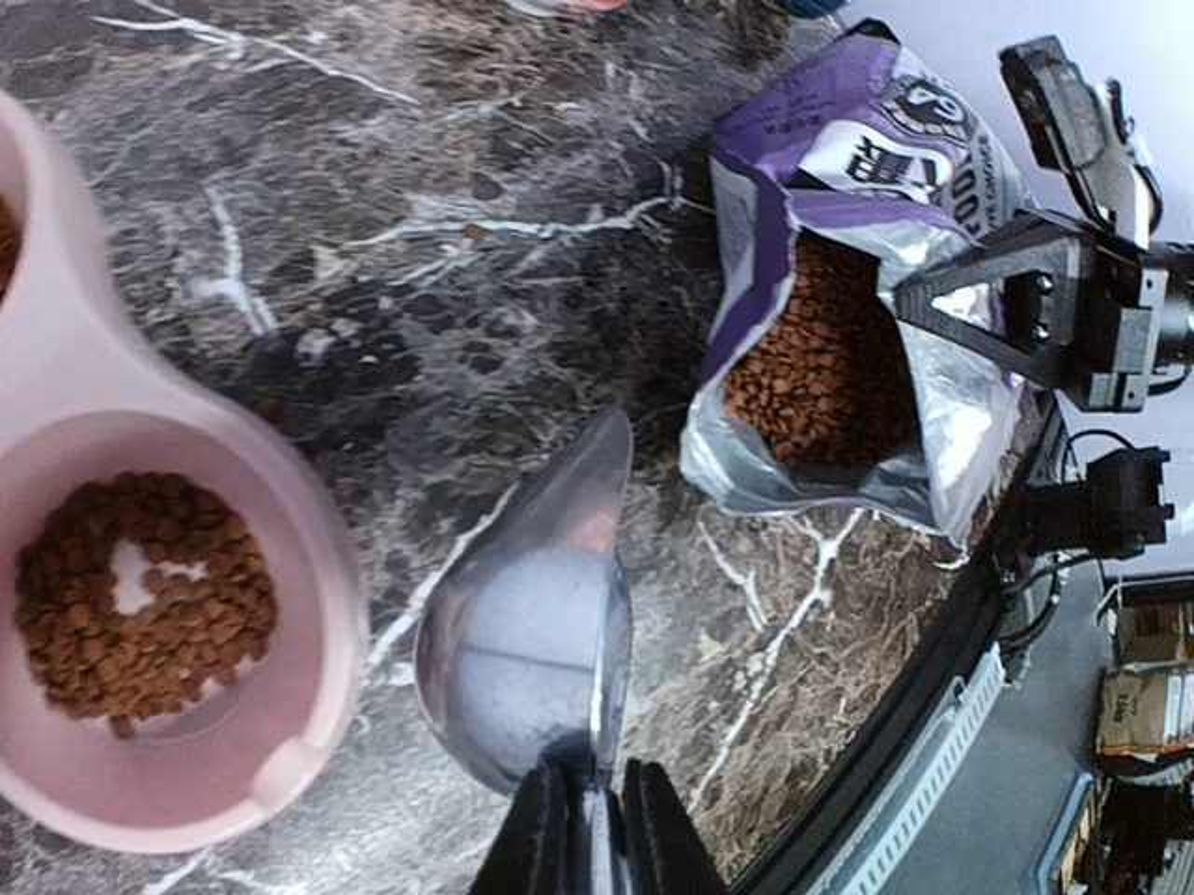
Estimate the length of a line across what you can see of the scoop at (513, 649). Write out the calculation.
Actual size ≈ 3.5 cm
Edges: (415, 648), (627, 651)
Size in the image = sqrt((627 - 415)^2 + (651 - 648)^2) = 212 px
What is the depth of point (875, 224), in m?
0.20
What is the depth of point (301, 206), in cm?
23.4
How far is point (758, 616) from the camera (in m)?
0.32
